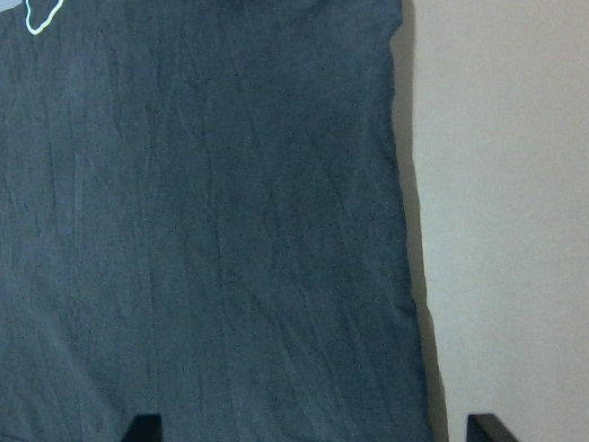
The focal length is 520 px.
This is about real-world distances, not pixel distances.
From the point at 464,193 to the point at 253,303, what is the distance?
14.5cm

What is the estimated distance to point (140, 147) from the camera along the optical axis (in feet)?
1.239

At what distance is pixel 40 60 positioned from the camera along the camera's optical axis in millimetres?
432

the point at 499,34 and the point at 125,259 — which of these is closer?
the point at 499,34

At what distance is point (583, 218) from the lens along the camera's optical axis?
0.252 m

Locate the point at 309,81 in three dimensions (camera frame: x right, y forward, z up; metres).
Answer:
(0.009, 0.315, 0.083)

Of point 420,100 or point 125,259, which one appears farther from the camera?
point 125,259

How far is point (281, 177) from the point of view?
324 mm

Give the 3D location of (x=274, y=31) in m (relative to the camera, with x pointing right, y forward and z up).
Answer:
(-0.012, 0.324, 0.117)

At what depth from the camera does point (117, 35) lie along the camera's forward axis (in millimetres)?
385

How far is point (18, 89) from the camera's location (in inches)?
17.55

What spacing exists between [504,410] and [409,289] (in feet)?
0.255

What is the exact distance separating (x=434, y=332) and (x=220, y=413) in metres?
0.157

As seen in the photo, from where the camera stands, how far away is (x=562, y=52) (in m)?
0.255

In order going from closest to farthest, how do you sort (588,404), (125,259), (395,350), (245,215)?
1. (588,404)
2. (395,350)
3. (245,215)
4. (125,259)

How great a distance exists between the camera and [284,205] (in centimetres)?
32.4

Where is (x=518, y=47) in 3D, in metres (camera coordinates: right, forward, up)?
(0.110, 0.264, 0.085)

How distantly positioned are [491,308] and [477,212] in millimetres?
50

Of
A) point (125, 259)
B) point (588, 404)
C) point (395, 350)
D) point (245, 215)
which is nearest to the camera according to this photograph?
point (588, 404)

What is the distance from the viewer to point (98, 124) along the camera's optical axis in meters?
0.398

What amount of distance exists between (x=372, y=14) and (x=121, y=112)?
0.649 feet

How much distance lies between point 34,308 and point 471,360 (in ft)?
1.186

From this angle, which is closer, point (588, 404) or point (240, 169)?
point (588, 404)
